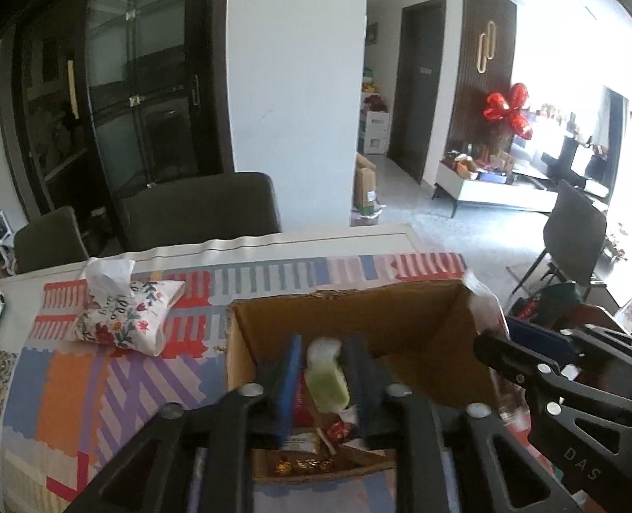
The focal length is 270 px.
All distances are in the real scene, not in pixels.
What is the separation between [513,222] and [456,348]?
264.3 cm

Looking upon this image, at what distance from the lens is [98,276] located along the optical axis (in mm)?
307

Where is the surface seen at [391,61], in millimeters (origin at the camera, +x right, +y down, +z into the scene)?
(934, -2511, 2620)

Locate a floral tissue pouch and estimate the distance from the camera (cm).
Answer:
(125, 314), 31.1 cm

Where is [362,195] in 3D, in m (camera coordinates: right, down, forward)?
(0.258, -0.342, 1.450)

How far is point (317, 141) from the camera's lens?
119.4 centimetres

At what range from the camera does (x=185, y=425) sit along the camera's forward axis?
6.2 cm

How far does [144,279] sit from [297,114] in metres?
0.98

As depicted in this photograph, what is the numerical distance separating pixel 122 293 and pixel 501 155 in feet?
9.12

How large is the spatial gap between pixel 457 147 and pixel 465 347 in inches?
95.74

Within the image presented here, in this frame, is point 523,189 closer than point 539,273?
No

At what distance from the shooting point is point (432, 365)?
0.31 metres

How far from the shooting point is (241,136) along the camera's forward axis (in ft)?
3.63

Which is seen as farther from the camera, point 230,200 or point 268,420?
point 230,200

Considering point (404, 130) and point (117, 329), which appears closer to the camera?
point (117, 329)

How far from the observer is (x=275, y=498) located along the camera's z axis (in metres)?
0.19

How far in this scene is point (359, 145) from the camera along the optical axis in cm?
341.6

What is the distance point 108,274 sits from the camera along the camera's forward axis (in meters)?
0.31

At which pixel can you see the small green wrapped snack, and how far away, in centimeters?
(327, 383), 10.9 centimeters

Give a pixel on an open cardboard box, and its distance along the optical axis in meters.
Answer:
[417,321], 0.272 meters
